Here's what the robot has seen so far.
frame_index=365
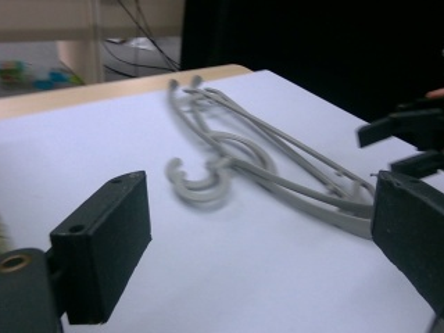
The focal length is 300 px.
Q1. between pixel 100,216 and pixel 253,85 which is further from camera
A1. Pixel 253,85

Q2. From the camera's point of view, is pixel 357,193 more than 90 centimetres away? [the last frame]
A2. No

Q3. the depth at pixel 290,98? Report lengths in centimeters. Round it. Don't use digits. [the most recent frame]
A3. Sixty-one centimetres

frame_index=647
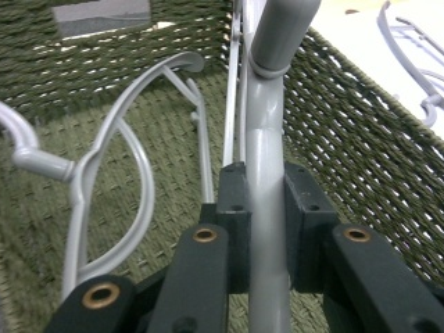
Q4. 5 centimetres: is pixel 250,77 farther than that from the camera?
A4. Yes

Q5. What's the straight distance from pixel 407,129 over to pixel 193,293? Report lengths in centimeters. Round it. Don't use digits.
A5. Twenty-one centimetres

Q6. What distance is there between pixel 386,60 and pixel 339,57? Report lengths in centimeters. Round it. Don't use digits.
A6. Twenty-nine centimetres

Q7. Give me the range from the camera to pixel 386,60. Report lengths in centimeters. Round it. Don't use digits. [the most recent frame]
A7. Forty-six centimetres

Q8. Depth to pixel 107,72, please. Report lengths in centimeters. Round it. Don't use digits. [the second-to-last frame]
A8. One hundred ninety-one centimetres

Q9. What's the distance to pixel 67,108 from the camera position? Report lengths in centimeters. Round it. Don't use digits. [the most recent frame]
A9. Thirty centimetres

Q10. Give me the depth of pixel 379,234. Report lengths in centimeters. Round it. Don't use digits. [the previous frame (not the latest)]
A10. Nine centimetres

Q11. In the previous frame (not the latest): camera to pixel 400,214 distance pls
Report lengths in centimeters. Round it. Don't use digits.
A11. Eight centimetres

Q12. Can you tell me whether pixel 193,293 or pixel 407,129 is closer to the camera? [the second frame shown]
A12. Pixel 193,293

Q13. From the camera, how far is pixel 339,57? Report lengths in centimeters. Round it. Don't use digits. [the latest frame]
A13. Twenty-three centimetres

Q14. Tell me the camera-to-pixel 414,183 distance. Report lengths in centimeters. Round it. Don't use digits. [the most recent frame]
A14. Twenty-one centimetres

